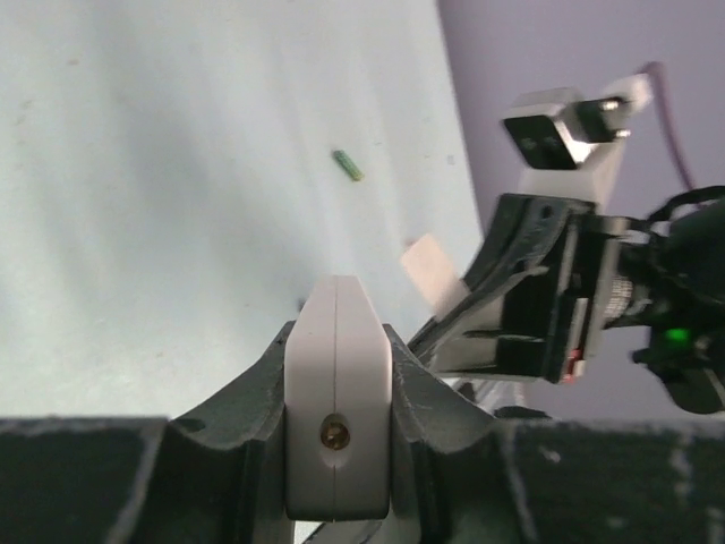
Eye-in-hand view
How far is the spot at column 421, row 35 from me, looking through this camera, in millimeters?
Looks like 711 mm.

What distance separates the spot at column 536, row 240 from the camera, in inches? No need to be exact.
The spot at column 536, row 240 sits about 10 in away.

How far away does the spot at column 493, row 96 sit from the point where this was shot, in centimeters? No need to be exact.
It's roughly 80 cm from the lens.

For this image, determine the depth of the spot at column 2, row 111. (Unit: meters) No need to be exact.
Roughly 0.30 m.

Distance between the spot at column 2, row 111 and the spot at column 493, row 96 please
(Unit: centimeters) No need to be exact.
Looks like 69 cm.

